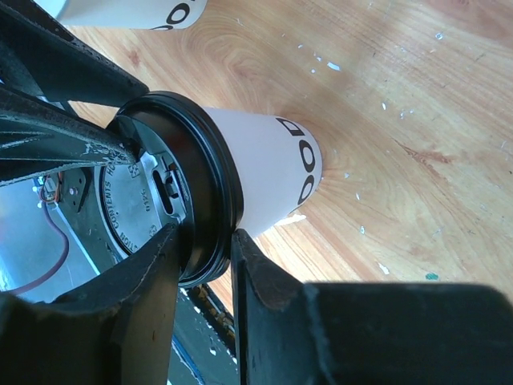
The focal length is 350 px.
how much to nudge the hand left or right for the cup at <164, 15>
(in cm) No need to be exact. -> Left by 3 centimeters
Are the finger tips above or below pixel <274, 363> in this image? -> Above
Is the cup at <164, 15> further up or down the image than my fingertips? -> Up
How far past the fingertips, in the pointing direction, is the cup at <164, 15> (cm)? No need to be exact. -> About 16 centimeters
